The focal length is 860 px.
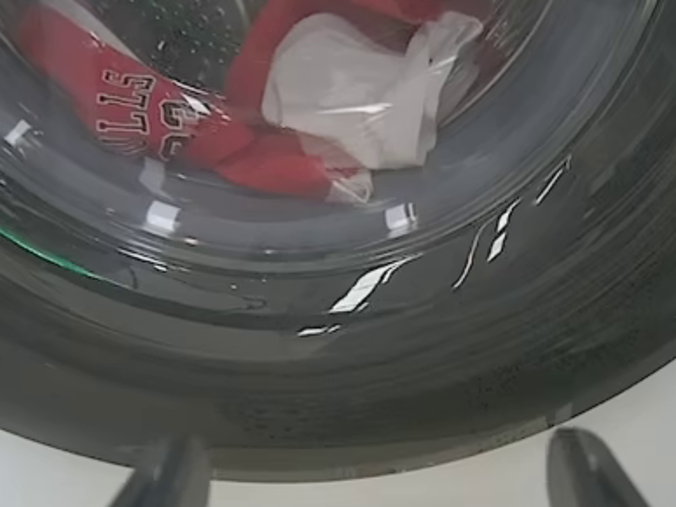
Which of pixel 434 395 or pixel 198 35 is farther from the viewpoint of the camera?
pixel 198 35

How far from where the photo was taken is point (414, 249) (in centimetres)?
40.4

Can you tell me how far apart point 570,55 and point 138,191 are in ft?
0.664

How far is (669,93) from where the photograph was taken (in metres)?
0.329

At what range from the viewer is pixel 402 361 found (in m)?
0.376

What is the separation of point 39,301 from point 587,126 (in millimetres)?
245

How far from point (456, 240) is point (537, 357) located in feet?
0.210

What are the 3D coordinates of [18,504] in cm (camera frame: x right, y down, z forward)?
(-17.5, 13.9, 46.5)

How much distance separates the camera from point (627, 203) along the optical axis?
1.127 feet

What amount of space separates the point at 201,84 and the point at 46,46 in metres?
0.075

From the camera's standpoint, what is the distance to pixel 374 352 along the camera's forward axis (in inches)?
14.84

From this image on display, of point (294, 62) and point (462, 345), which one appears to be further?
point (294, 62)

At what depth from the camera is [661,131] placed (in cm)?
33.3

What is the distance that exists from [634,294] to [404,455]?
0.131 metres

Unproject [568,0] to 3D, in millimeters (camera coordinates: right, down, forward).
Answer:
(101, -108, 378)

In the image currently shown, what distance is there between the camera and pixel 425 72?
0.443 meters

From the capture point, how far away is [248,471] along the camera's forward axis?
1.342 ft

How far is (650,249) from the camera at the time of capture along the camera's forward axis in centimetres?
34.4

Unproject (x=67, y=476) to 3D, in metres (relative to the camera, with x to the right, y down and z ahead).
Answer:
(-0.145, 0.120, 0.455)

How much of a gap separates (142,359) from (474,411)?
150 mm
